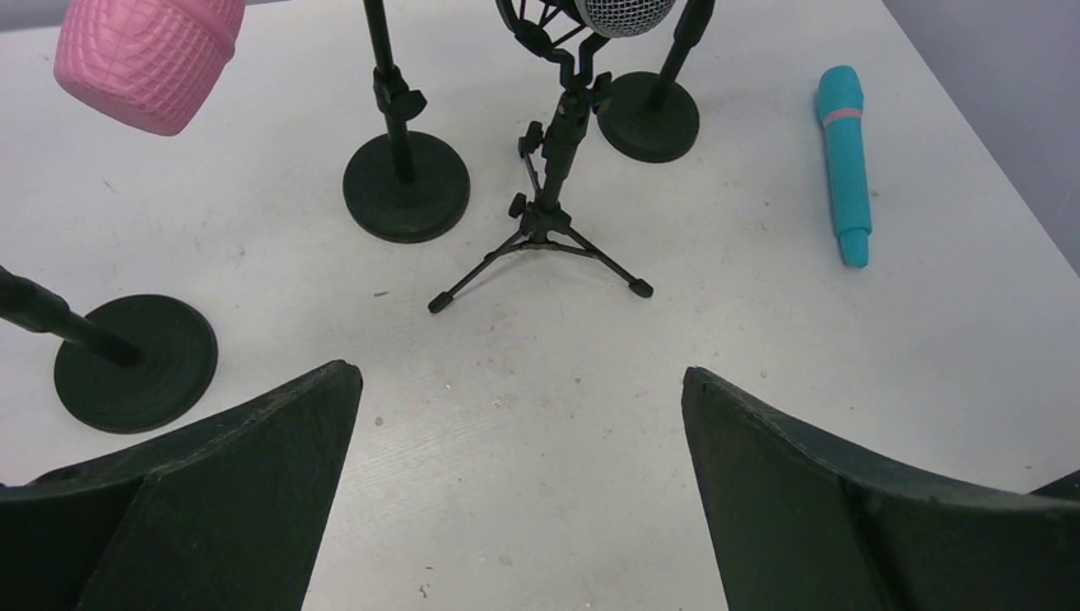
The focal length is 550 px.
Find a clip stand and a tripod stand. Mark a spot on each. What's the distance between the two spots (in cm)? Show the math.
Clip stand: pixel (136, 359), depth ≈ 41.5 cm
Tripod stand: pixel (545, 219), depth ≈ 45.3 cm
Gap across the image ≈ 33.1 cm
Depth gap = 45.3 − 41.5 = 3.8 cm
Total distance = √(gap across the image² + depth gap²) = √(33.1² + 3.8²) = 33.3 cm
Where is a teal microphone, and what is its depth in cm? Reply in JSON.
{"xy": [838, 89], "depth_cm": 59.1}
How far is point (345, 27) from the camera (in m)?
0.575
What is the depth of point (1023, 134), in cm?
64.4
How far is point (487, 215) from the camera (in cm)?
52.0
